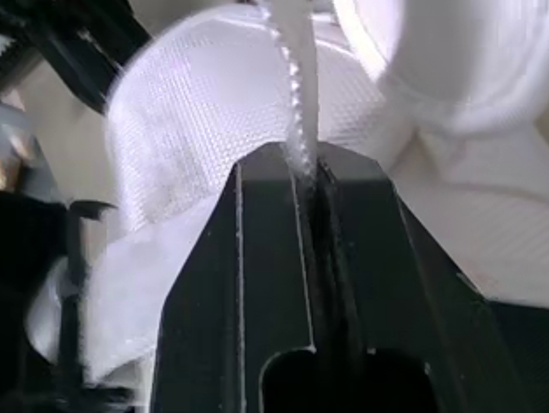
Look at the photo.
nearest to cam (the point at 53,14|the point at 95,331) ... point at 95,331
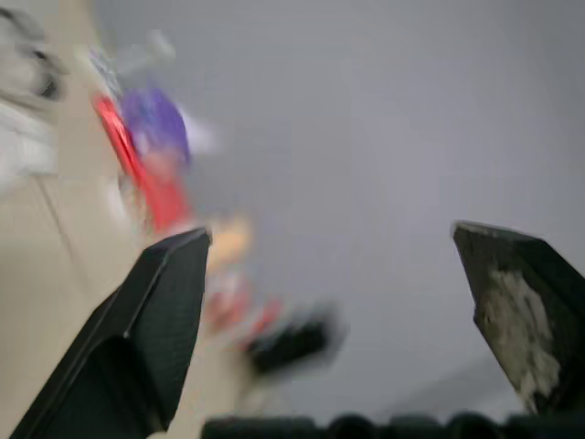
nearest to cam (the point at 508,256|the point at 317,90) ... point at 508,256
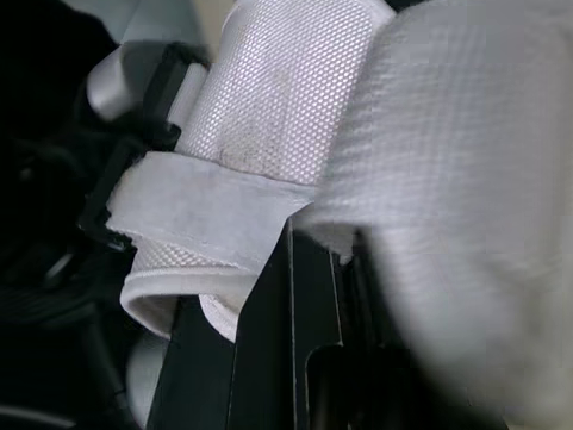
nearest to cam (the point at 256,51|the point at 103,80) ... point at 256,51
